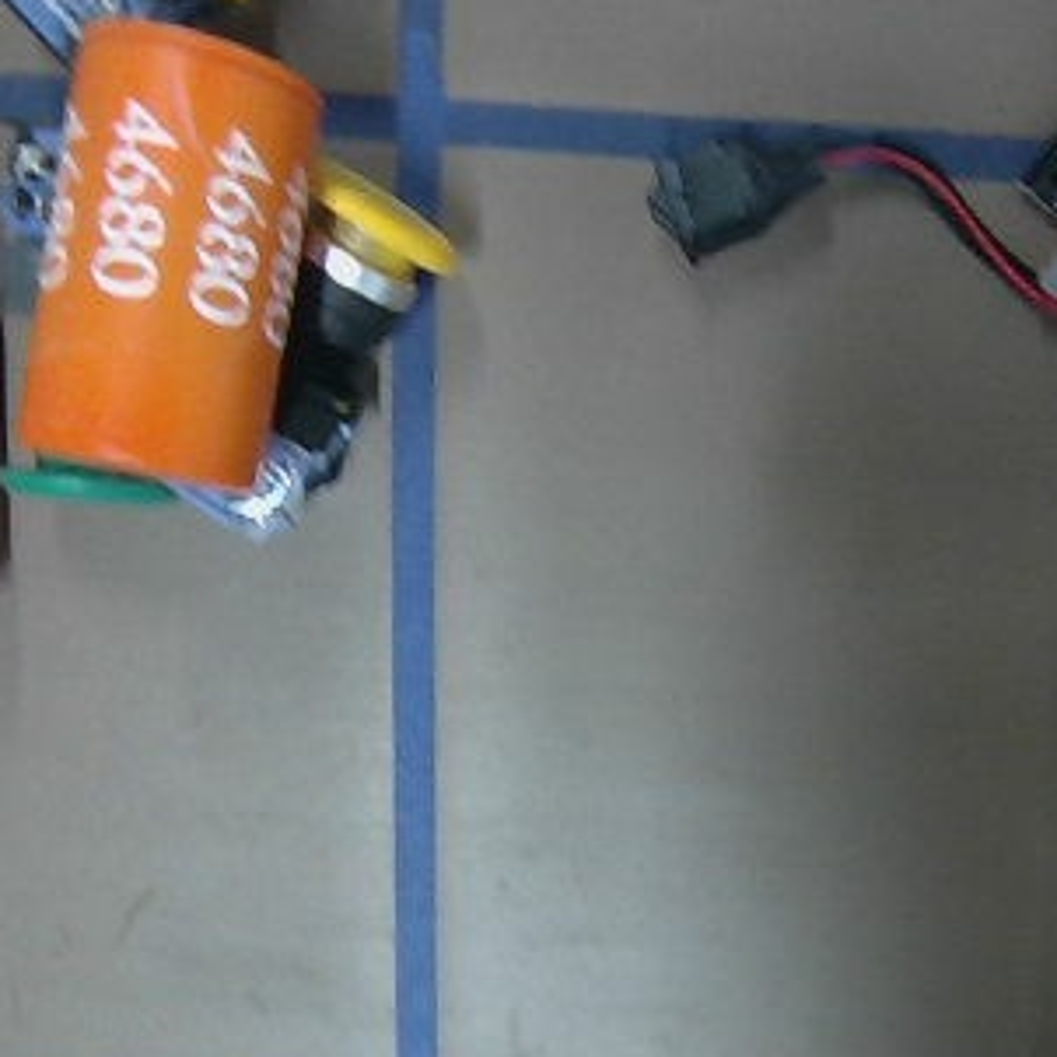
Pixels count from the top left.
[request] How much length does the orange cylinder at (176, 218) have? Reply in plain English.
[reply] 8.7 centimetres.
